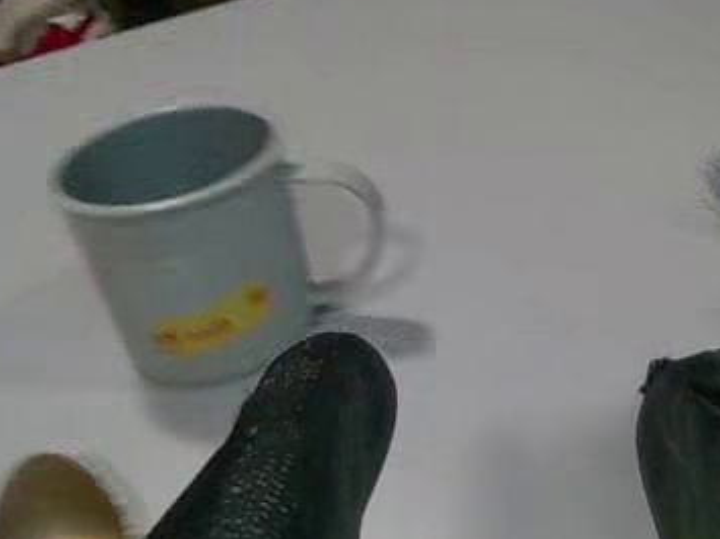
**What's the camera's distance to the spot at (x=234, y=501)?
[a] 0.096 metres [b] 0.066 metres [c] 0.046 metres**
[b] 0.066 metres

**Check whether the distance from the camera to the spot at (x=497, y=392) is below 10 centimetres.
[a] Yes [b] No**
[b] No

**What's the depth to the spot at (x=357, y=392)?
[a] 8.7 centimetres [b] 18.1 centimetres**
[a] 8.7 centimetres

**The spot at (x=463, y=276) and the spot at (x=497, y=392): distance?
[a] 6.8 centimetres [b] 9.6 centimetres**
[a] 6.8 centimetres

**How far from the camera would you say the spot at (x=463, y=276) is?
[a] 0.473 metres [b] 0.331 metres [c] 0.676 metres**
[b] 0.331 metres

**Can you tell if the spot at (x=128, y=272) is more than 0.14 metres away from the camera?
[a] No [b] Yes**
[b] Yes

